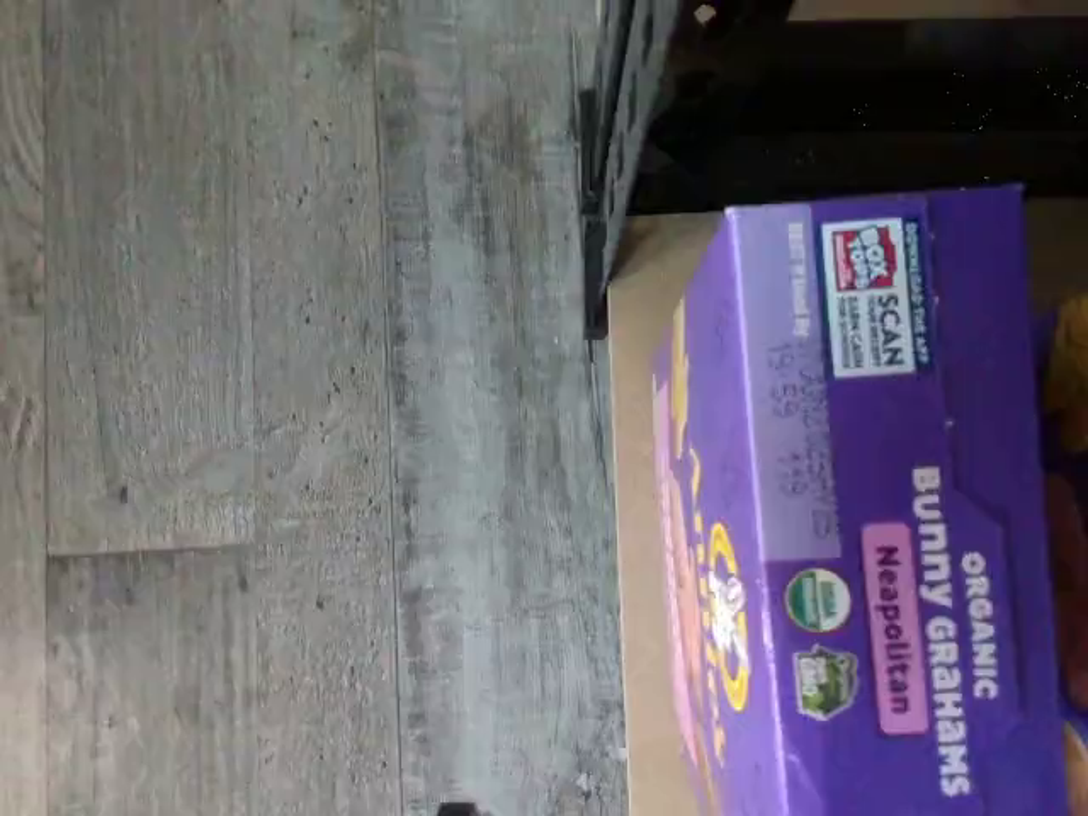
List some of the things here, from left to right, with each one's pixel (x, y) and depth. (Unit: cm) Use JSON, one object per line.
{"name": "black metal shelf", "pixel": [691, 106], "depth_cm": 29.4}
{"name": "purple bunny grahams box", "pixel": [849, 476], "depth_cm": 15.9}

